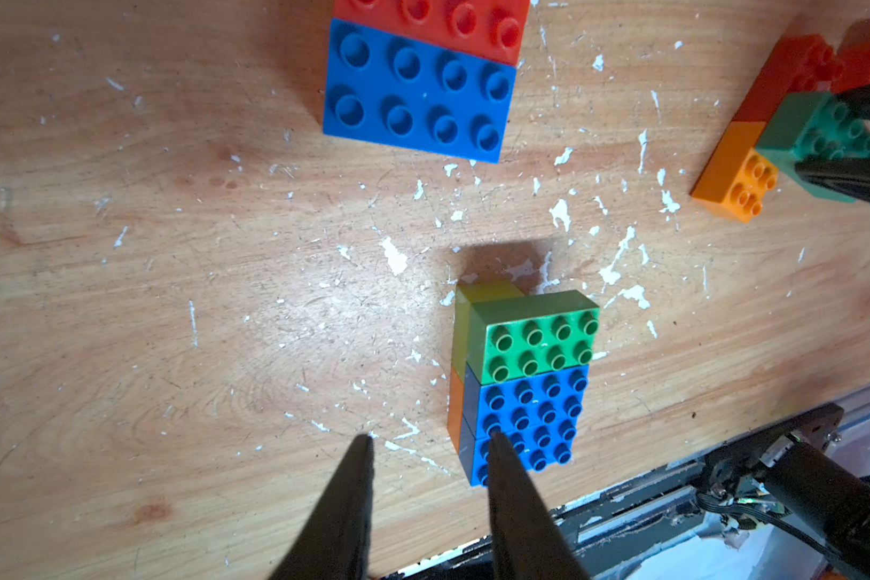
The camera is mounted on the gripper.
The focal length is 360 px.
To wedge a folded napkin into the gap between the dark green lego brick @ x=529, y=336 and the orange brick @ x=739, y=175, which side of the orange brick @ x=739, y=175 should it go against, from the camera's view: left or right?

left

If you walked around to the far side and faced the camera, would the dark green lego brick @ x=529, y=336 be on your left or right relative to the orange brick @ x=739, y=175?

right

